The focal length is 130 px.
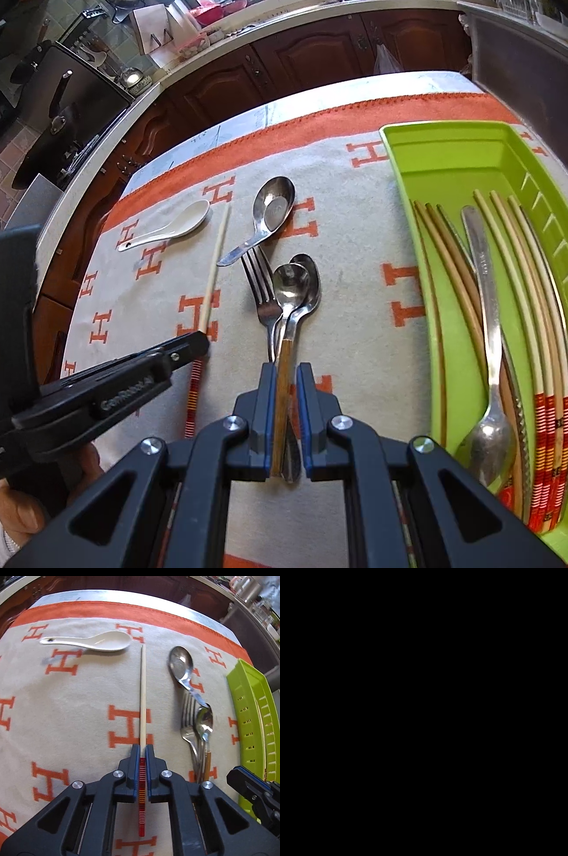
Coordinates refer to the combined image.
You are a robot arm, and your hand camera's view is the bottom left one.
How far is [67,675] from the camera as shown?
0.136 metres

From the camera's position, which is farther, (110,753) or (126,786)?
(110,753)

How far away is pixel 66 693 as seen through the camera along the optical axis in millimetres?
130

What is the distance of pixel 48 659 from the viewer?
0.136 meters

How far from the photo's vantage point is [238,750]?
6.37 inches

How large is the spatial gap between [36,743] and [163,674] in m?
0.173

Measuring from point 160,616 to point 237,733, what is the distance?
265 millimetres

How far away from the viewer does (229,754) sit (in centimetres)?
15.6

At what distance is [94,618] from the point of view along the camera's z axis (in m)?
0.176

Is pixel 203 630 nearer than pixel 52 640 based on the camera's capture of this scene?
No

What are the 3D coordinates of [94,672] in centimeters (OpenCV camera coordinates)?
(-5.5, -5.1, 14.5)

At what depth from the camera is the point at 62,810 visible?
0.049 meters

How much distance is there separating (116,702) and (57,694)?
69 mm

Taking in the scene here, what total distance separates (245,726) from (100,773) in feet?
0.686

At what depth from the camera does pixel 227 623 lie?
62.7 cm

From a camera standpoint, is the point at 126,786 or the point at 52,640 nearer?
the point at 126,786

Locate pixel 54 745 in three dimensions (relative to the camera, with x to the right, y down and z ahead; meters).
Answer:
(-0.086, 0.031, 0.112)
